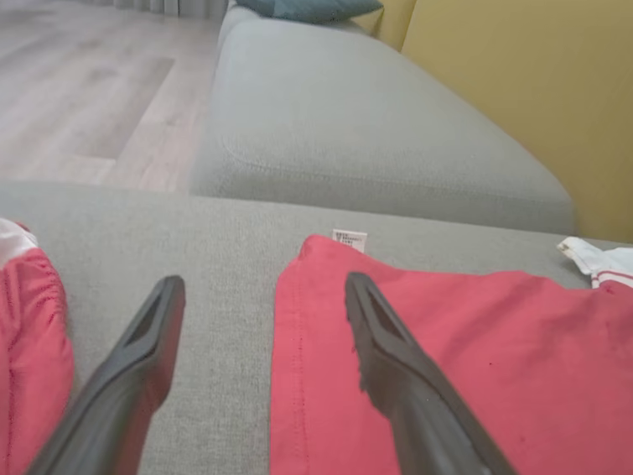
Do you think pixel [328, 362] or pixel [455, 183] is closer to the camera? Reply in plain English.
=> Pixel [328, 362] is closest.
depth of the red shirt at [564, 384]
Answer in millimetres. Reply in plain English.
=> 248 millimetres from the camera.
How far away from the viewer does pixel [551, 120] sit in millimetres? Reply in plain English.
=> Around 783 millimetres.
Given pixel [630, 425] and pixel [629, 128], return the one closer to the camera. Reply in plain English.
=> Pixel [630, 425], by the look of it.
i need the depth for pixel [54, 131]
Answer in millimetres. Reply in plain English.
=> Maybe 1179 millimetres.
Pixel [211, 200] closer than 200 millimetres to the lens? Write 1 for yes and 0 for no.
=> 0
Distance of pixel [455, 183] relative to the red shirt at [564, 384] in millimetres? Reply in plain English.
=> I'd say 380 millimetres.
